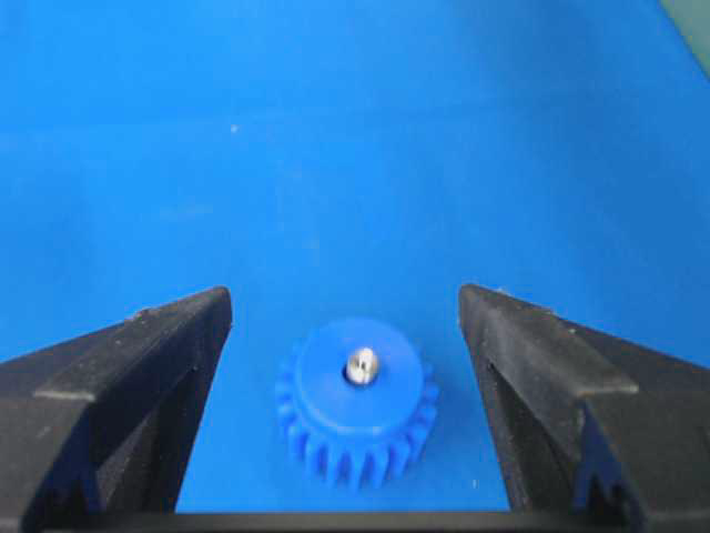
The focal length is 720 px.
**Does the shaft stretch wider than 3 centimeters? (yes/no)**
no

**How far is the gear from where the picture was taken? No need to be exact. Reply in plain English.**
Its depth is about 26 centimeters.

